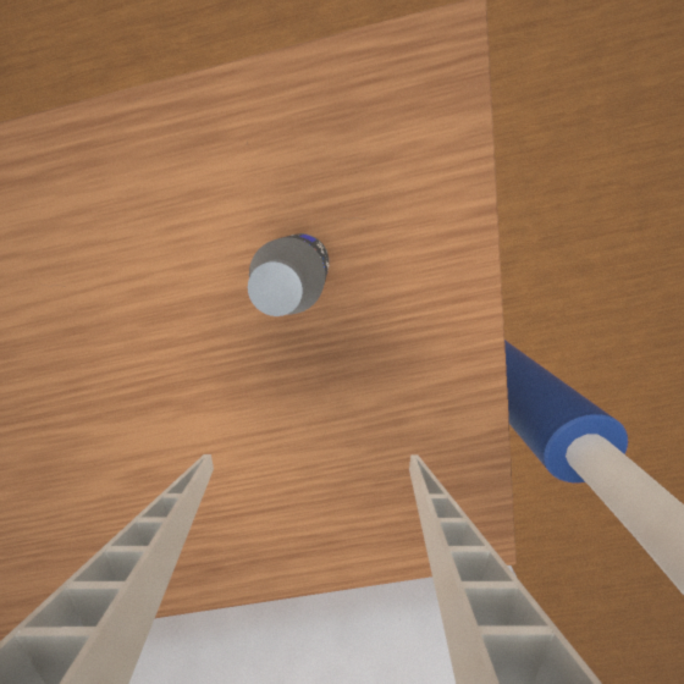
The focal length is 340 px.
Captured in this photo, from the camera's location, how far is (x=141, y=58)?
36.82 inches

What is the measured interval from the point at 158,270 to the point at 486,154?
314mm

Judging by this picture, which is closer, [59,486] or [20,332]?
[20,332]

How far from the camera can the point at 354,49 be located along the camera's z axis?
26.4 cm

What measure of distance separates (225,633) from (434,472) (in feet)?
1.374

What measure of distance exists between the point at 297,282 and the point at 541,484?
1.652 m

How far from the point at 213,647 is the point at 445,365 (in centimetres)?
53.6

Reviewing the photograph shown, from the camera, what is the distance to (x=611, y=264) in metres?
1.127

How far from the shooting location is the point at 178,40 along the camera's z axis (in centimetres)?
92.3

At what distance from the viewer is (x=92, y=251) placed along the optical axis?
12.39 inches

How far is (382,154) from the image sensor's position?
0.947 feet

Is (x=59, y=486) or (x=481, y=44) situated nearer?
(x=481, y=44)

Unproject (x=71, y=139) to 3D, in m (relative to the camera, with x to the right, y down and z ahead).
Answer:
(-0.228, -0.170, 0.284)

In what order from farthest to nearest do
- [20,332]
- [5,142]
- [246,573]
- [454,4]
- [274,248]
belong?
[246,573]
[20,332]
[5,142]
[454,4]
[274,248]

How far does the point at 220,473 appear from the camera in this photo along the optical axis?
40.0cm

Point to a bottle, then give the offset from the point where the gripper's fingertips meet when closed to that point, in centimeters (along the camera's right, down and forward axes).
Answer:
(282,280), offset (-2.1, -8.0, 5.4)

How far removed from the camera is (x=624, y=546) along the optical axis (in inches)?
61.22

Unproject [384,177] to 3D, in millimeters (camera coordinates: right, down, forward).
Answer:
(37, -144, 295)
